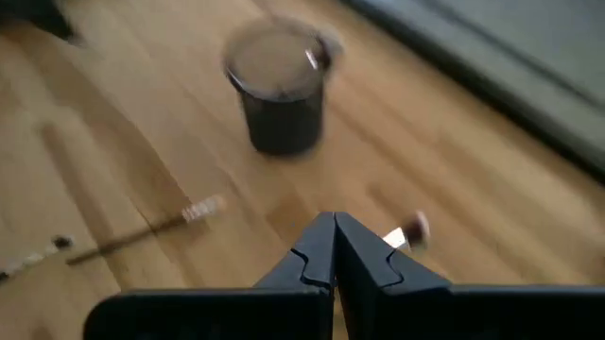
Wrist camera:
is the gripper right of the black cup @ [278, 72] Yes.
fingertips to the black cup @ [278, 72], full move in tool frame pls 37 mm to the left, 42 mm up, 189 mm forward.
